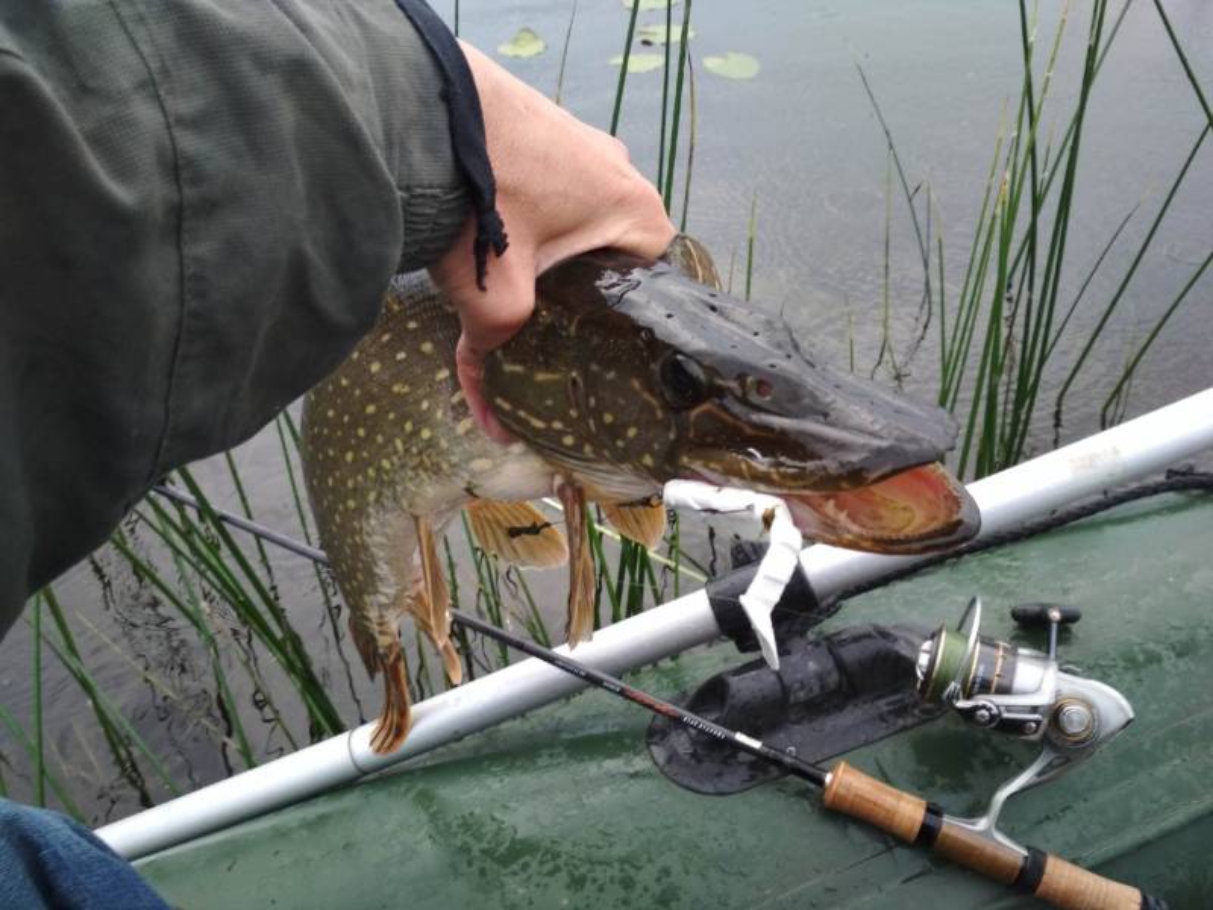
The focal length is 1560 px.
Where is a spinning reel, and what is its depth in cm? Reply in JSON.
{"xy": [1021, 698], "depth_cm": 66.5}
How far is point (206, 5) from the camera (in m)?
0.462
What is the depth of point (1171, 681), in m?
0.718
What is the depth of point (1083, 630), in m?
0.757
